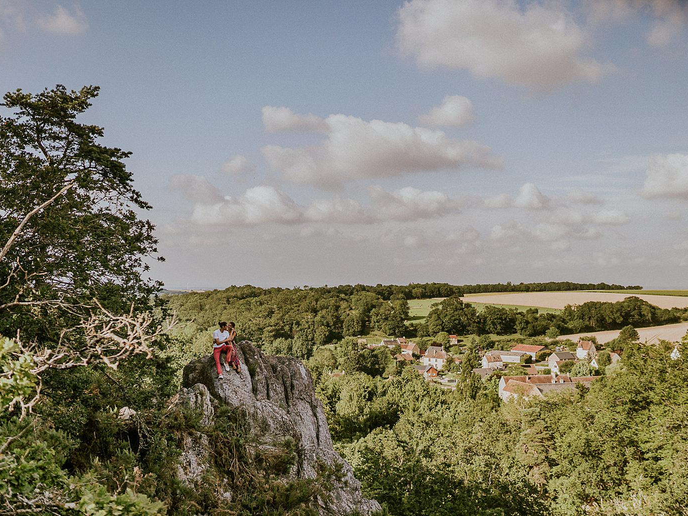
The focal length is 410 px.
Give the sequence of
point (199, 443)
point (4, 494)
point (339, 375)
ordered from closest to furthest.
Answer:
1. point (4, 494)
2. point (199, 443)
3. point (339, 375)

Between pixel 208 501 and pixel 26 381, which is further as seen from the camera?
pixel 208 501

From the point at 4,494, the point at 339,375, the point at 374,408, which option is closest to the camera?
the point at 4,494

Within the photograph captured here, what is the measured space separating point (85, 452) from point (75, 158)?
11029 mm

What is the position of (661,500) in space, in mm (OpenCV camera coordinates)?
(15328, 11687, 19328)

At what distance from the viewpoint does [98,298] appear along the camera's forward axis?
13.0 meters

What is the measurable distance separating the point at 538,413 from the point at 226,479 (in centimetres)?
3261

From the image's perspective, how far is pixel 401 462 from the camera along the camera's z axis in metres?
29.8

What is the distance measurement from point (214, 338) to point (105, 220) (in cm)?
582

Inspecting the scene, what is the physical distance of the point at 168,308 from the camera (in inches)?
687

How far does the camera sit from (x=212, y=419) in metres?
12.9

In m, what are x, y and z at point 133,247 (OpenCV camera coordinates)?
(-7.79, -0.38, 15.70)

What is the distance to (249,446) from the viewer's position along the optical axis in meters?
12.6

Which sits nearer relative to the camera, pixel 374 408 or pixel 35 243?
pixel 35 243

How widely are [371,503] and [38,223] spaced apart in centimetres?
1383

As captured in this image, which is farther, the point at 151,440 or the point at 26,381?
the point at 151,440

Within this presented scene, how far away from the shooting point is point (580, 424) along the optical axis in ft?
95.5

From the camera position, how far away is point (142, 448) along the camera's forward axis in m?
11.2

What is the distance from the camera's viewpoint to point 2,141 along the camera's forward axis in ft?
47.7

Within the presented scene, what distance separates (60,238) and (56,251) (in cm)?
118

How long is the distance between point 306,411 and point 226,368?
3.91 meters

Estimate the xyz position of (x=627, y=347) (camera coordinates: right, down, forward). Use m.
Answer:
(23.16, 7.32, 32.87)

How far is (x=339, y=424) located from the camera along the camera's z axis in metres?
44.6
